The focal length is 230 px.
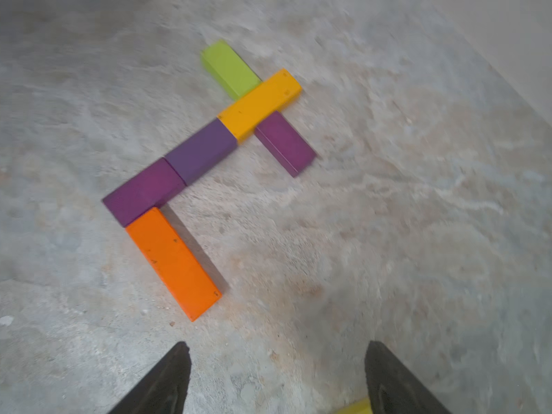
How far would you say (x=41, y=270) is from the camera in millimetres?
186

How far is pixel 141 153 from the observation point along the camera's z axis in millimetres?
229

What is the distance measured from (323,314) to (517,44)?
1.324ft

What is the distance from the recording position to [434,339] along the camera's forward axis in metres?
0.217

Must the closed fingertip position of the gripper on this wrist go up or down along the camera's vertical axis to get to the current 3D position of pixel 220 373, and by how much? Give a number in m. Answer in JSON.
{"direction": "down", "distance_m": 0.071}

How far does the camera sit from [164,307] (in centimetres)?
19.2

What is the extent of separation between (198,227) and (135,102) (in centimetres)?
13.9

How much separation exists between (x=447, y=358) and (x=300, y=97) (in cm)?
29.5

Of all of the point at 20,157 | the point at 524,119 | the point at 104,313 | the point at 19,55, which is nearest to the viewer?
the point at 104,313

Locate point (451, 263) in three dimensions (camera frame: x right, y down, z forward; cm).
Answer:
(18.8, 5.7, 24.4)

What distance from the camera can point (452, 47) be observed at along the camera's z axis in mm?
348

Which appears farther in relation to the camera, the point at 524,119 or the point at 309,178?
the point at 524,119

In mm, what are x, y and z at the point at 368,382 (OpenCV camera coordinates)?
(37, 65, 88)

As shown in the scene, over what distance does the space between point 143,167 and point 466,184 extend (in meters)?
0.359

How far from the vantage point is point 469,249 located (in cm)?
25.3

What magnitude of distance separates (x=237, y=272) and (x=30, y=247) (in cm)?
16.9

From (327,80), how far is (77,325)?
337 millimetres

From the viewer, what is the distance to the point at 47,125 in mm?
222

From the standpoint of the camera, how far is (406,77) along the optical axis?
0.316 meters

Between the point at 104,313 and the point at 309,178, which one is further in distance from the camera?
the point at 309,178

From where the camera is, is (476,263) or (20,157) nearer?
(20,157)

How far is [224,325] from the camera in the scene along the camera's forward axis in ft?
0.637

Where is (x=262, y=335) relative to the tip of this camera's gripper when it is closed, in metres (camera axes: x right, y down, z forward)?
(-0.013, 0.048, 0.103)

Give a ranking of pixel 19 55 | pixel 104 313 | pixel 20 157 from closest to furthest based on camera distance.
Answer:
pixel 104 313
pixel 20 157
pixel 19 55

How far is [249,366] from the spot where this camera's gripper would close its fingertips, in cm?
11.9

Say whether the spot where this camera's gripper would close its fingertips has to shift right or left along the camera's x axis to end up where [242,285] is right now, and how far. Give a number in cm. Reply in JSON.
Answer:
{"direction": "left", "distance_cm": 3.2}

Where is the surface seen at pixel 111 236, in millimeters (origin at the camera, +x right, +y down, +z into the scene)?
(-143, 24, 203)
